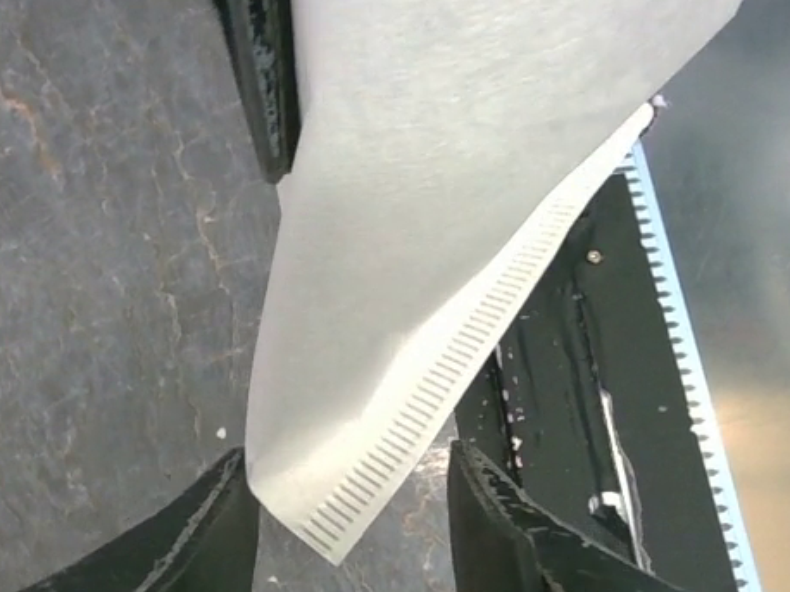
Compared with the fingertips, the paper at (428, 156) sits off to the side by 1 cm right.
